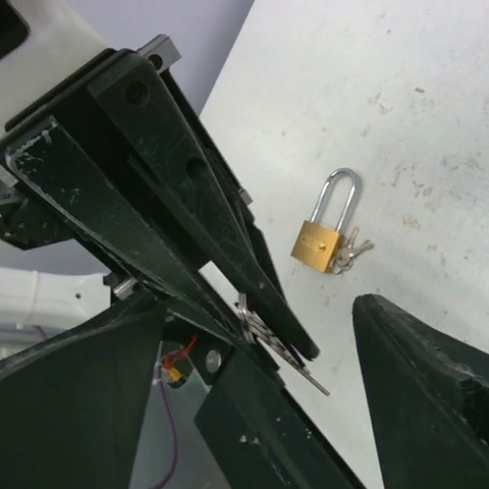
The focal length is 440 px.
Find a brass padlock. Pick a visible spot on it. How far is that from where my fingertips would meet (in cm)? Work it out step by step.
Where the fingertips would meet: pixel (255, 298), depth ≈ 14.9 cm
Brass padlock: pixel (317, 243), depth ≈ 48.9 cm
Ahead = object depth - fingertip depth = 48.9 - 14.9 = 34.0 cm
Right of the fingertips ≈ 6.1 cm
Down from the fingertips ≈ -1.8 cm
Total distance = √(ahead² + right² + down²) = √(34.0² + 6.1² + (-1.8)²) = 34.6 cm
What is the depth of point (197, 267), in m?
0.17
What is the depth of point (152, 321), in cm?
13.4
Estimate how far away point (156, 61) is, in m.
0.16
